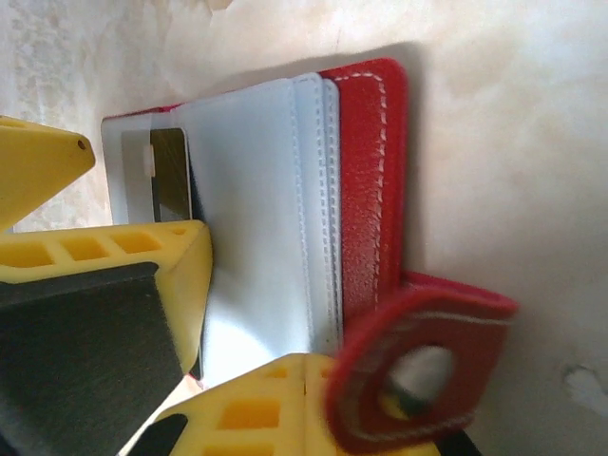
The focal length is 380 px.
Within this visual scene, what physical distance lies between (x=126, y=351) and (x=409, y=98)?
7.8 centimetres

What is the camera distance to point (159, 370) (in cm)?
8.9

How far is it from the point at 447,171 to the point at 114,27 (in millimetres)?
173

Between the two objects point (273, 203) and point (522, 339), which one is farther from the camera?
point (273, 203)

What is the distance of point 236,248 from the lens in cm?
10.6

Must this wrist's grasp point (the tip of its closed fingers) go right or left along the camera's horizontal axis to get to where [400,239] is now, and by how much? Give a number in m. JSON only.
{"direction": "right", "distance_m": 0.019}

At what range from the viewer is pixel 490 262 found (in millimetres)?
65

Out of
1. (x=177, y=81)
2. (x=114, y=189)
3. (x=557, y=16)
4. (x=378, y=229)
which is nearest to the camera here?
(x=557, y=16)

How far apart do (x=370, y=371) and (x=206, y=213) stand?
0.231 ft

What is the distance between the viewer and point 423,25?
68mm

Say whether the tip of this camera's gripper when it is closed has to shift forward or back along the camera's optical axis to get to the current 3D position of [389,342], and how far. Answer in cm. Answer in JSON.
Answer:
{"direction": "back", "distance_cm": 3.0}

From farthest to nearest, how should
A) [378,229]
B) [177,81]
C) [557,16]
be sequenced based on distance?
[177,81], [378,229], [557,16]

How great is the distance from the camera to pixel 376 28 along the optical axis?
75 millimetres

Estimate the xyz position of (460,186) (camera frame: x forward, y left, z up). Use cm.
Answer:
(6.7, -2.8, 0.8)

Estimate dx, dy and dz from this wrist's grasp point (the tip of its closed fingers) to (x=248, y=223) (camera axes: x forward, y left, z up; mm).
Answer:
(6, 15, 38)

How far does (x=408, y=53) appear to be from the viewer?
0.233 ft

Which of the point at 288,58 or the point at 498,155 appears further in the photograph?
the point at 288,58

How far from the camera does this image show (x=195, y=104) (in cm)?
10.9

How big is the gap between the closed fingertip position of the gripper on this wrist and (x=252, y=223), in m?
0.040

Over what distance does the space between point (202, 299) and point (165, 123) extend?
0.059 metres

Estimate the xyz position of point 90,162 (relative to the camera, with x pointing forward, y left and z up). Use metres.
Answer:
(0.174, 0.100, 0.033)

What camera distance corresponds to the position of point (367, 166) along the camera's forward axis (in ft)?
0.240

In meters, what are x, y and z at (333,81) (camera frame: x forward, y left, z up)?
(0.075, -0.006, 0.030)

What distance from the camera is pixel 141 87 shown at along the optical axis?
157 mm

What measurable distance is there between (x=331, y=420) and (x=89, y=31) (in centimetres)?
22.3

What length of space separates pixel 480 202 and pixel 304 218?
0.037m
